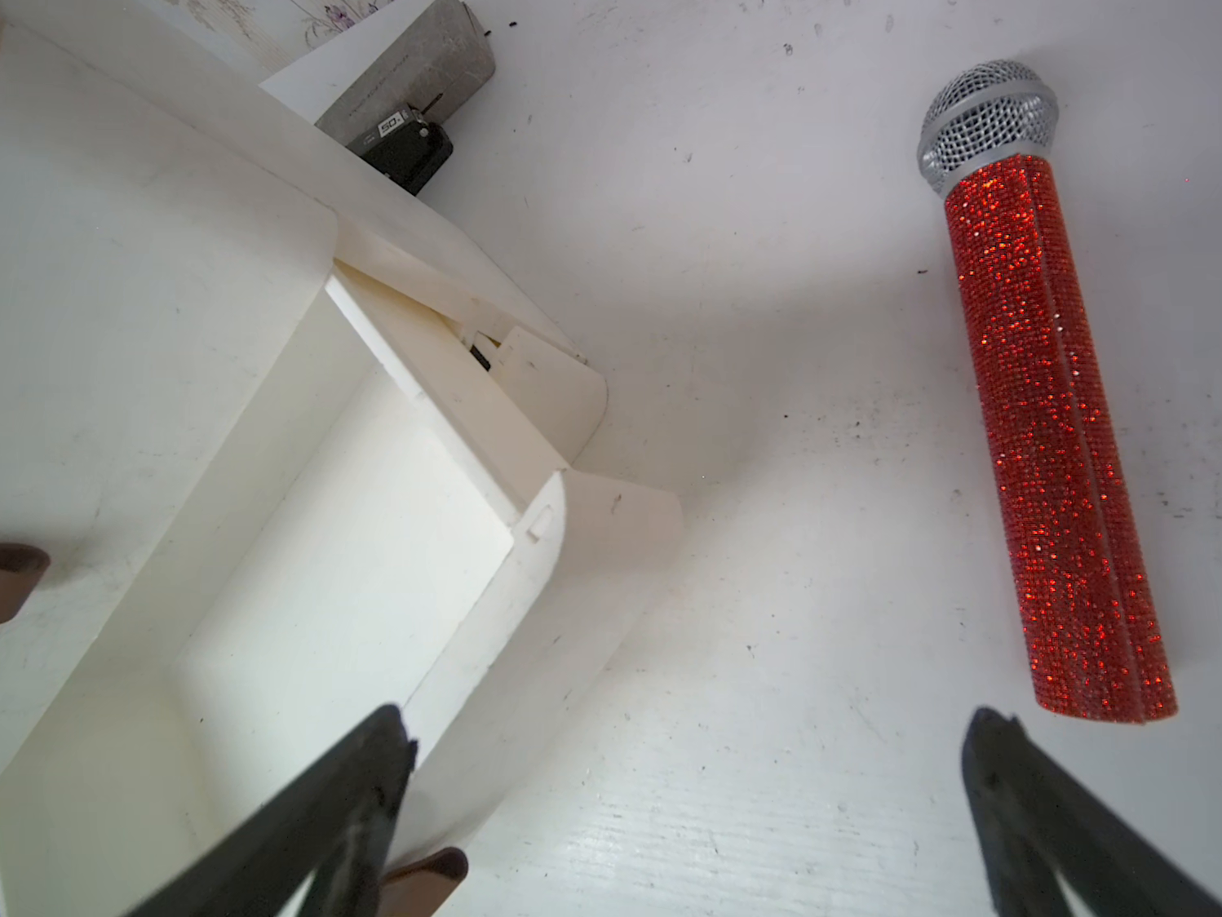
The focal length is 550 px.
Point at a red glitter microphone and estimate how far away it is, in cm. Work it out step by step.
Location: (1087, 615)
Opposite edges: (975, 67), (1105, 720)
Span in pixels = √((1105 - 975)² + (720 - 67)²) = 666 px
Actual span ≈ 22.5 cm
Depth = focal length × actual span / span in pixels = 550 × 22.5 / 666 = 18.6 cm
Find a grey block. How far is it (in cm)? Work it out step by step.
Location: (435, 68)
Opposite edges: (381, 55), (445, 119)
Span in pixels = √((445 - 381)² + (119 - 55)²) = 91 px
Actual span ≈ 6.7 cm
Depth = focal length × actual span / span in pixels = 550 × 6.7 / 91 = 40.5 cm
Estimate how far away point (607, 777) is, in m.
0.266
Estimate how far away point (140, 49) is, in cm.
15.0
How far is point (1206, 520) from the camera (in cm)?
19.7
